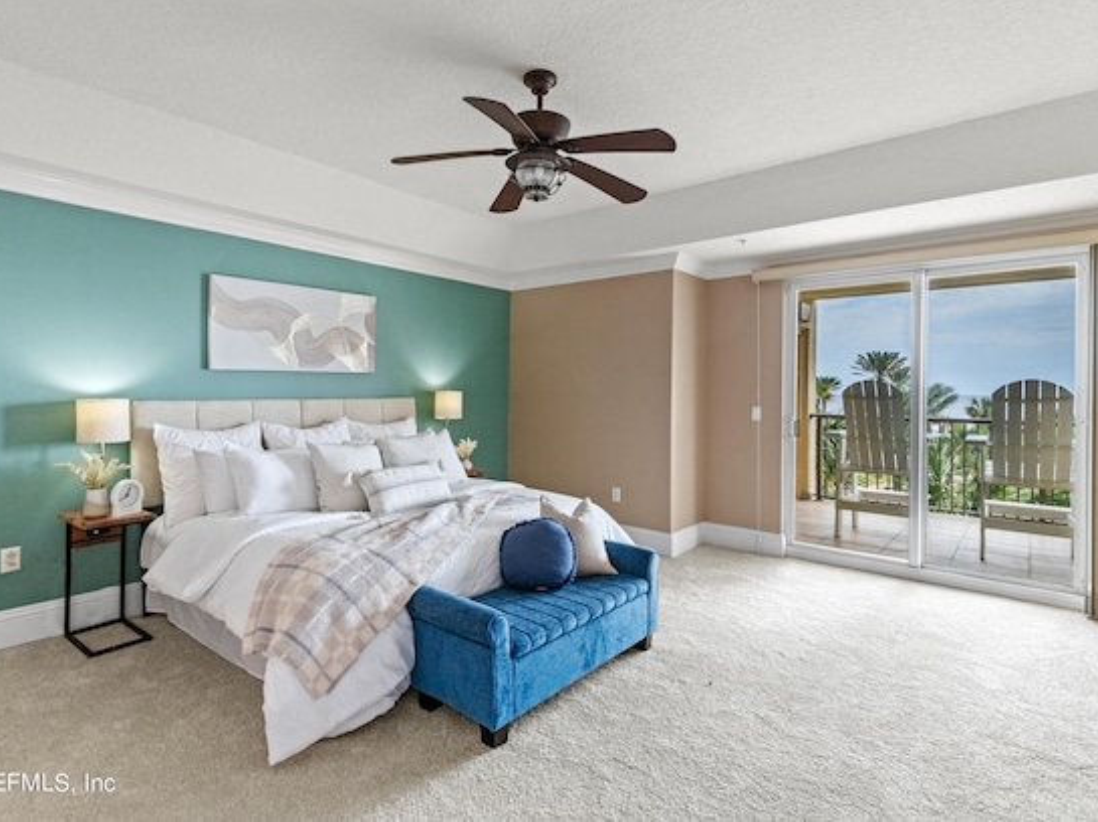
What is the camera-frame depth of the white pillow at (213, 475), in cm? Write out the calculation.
Edges: (211, 449), (222, 512)
Physical size across the view ≈ 36.4 cm
Size in pixels = √((222 - 211)² + (512 - 449)²) = 64 px
Focal length ≈ 600 px
Distance from the camera = focal length × physical size / size in pixels = 600 × 36.4 / 64 = 341.2 cm
